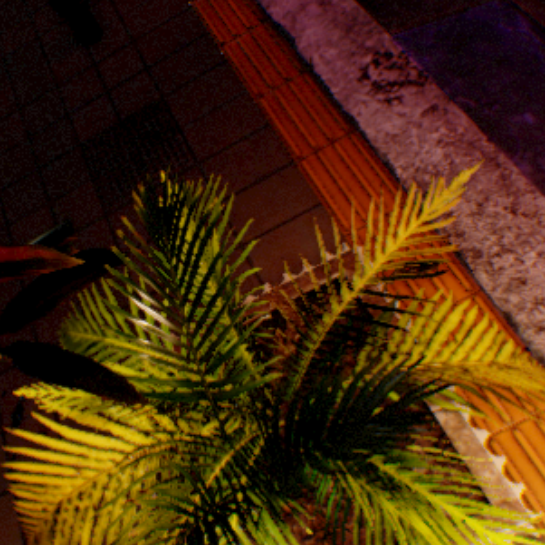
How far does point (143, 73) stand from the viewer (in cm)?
352

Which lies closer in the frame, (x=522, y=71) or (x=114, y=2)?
(x=522, y=71)

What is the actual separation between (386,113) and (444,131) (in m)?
0.29

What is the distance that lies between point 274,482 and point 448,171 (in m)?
1.72

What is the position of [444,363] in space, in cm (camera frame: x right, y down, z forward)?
(43, 24, 162)

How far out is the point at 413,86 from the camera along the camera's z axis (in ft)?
9.69

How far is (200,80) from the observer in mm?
3379

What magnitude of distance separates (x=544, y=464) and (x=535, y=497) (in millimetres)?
117

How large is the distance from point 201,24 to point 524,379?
289 cm

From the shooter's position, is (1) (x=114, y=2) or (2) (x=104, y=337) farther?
(1) (x=114, y=2)

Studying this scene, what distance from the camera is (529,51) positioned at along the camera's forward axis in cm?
307

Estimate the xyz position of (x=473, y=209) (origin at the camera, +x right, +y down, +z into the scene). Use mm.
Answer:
(813, -268, 2613)

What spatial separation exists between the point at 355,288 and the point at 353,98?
1.68 metres

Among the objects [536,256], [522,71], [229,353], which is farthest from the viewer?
[522,71]

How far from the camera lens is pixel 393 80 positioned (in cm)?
300

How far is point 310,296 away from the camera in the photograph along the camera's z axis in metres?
2.18

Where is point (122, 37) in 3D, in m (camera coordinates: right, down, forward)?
(-1.01, -1.56, 3.71)

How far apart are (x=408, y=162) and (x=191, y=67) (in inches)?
58.1

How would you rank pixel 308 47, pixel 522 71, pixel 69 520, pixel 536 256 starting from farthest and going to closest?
pixel 308 47, pixel 522 71, pixel 536 256, pixel 69 520

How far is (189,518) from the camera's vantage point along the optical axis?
1.31 m

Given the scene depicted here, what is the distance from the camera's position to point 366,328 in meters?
2.09

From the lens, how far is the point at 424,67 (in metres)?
3.01
